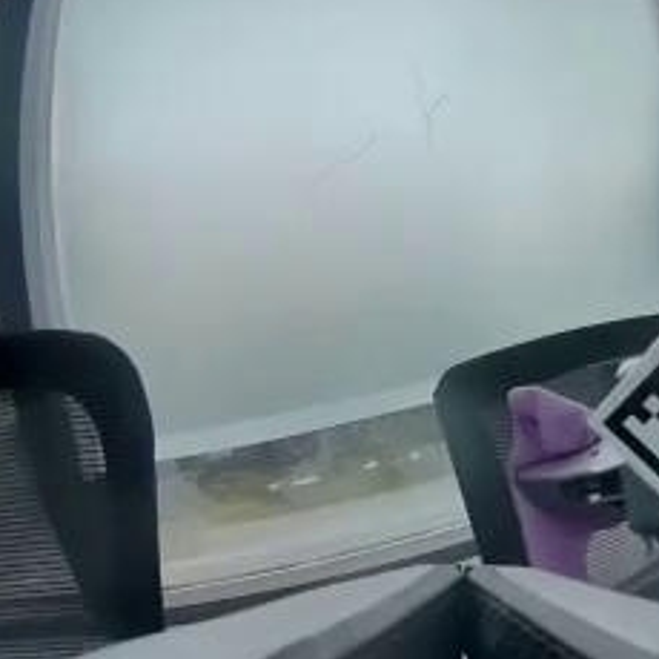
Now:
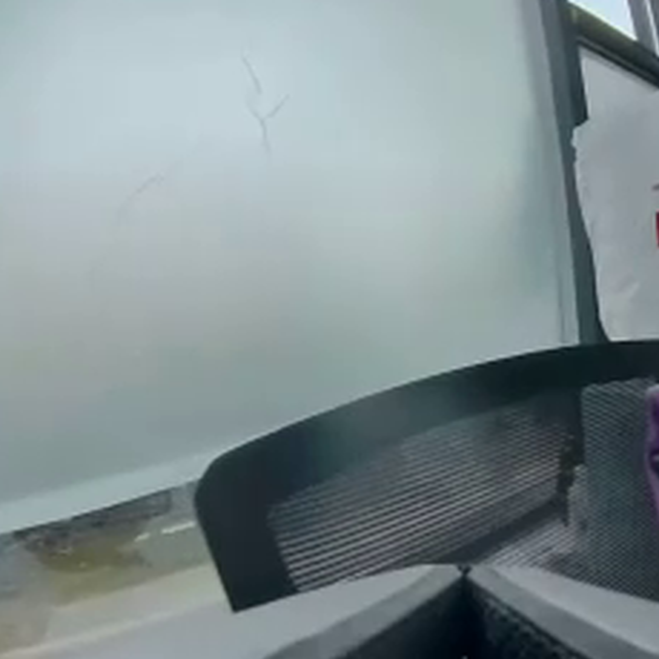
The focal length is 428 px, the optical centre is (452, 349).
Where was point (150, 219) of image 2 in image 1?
[333, 197]
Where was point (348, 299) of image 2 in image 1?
[499, 270]
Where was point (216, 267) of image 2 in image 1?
[388, 240]
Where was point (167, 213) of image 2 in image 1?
[347, 192]
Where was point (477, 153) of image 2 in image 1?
[615, 136]
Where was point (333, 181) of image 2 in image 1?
[488, 165]
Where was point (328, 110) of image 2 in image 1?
[481, 100]
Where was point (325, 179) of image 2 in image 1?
[480, 162]
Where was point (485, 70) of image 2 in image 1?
[621, 57]
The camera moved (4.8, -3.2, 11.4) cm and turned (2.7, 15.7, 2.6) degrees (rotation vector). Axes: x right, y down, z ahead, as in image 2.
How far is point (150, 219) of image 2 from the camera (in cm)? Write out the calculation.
Match in image 1: (333, 197)
Lens distortion: too large to triangulate
Estimated depth ≈ 66.5 cm
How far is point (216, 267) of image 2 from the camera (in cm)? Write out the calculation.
Match in image 1: (388, 240)
Lens distortion: too large to triangulate
Estimated depth ≈ 74.5 cm
